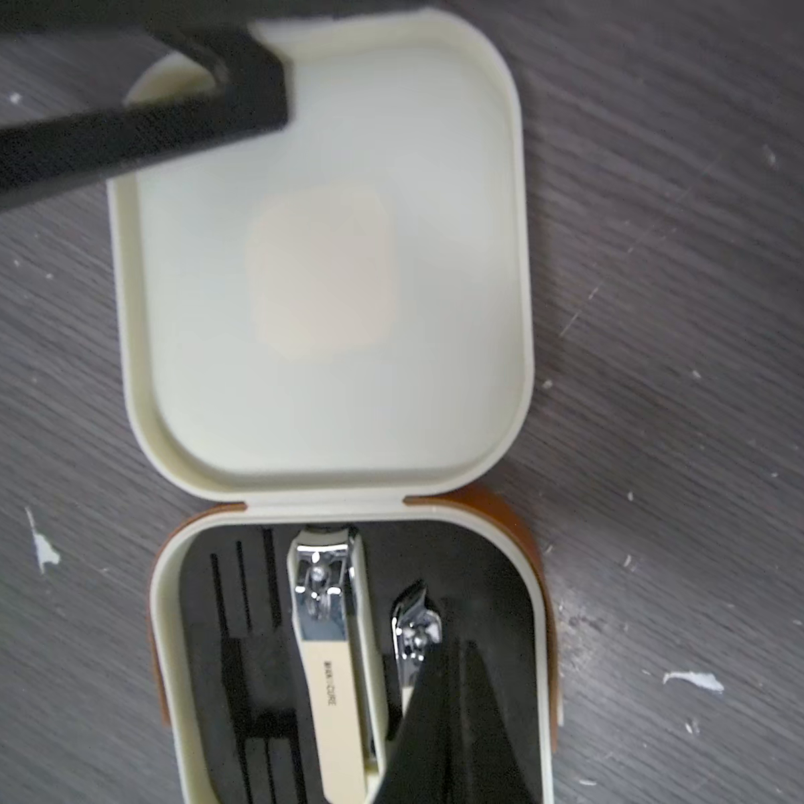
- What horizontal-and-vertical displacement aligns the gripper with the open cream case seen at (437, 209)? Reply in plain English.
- It needs 0.009 meters to the left and 0.078 meters up.
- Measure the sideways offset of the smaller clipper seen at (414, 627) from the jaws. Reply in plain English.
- Close to 0.015 meters to the left.
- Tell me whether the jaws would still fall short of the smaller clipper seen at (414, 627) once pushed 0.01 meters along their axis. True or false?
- True
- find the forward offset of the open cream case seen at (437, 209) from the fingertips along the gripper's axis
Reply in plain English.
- It's 0.059 meters.
